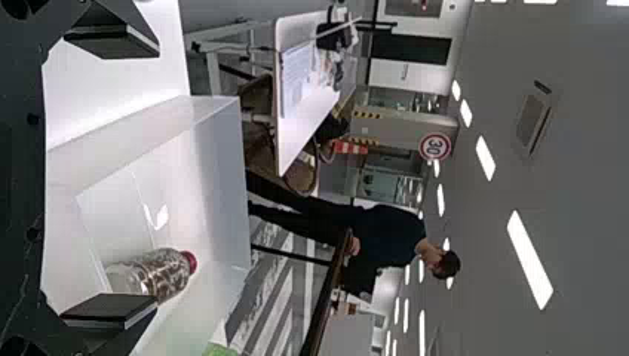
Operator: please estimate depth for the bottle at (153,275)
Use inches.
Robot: 15.3 inches
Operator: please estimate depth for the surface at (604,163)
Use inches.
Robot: 97.1 inches
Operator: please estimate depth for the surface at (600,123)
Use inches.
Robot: 101.4 inches
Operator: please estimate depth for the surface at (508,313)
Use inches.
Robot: 139.7 inches
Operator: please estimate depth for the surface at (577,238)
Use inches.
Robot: 103.8 inches
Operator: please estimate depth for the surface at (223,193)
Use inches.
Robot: 21.1 inches
